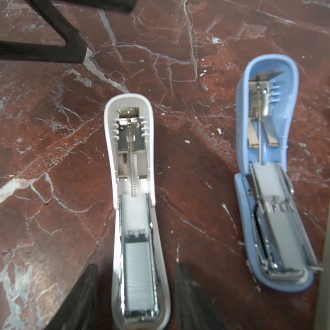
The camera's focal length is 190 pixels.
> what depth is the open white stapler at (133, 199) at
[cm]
10.0
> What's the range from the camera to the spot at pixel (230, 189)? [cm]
12.6
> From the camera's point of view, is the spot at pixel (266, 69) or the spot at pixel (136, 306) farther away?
spot at pixel (266, 69)
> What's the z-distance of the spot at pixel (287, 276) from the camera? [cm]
9.7
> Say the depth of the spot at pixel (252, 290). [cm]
10.1
